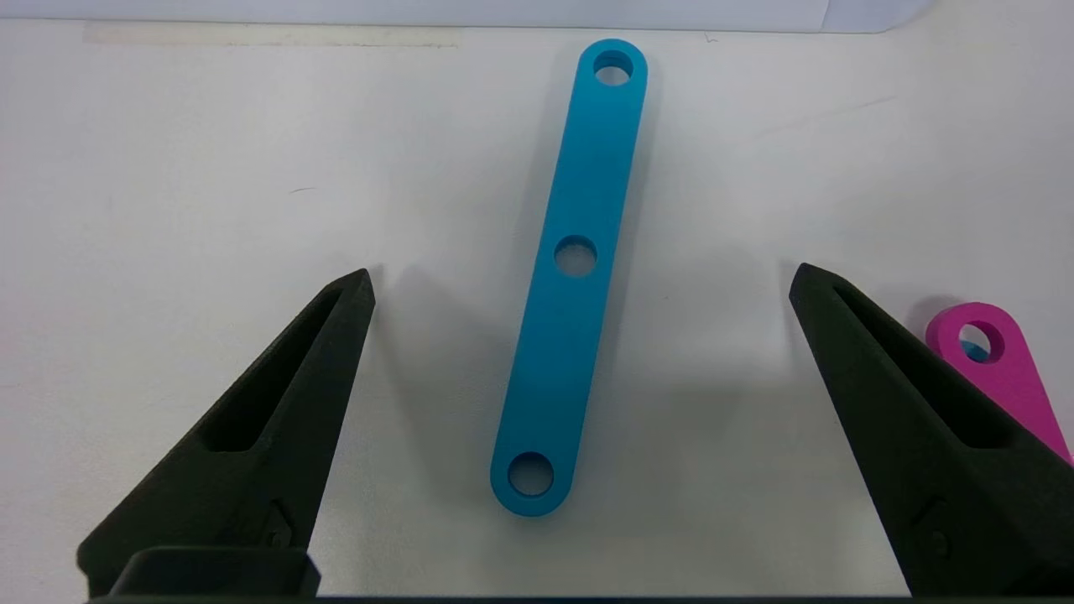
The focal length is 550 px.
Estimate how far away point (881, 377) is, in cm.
9.1
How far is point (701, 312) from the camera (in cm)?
13.7
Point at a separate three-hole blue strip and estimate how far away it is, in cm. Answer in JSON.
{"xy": [545, 378], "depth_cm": 12.5}
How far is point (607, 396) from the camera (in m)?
0.133
